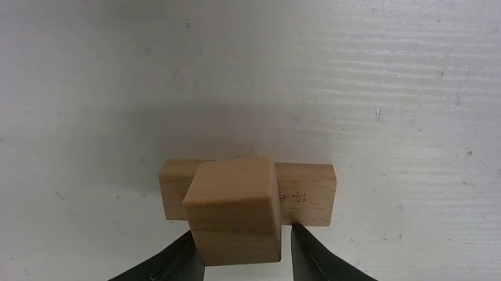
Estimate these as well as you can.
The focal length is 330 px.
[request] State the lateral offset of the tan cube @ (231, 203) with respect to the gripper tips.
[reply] 0.4cm to the left
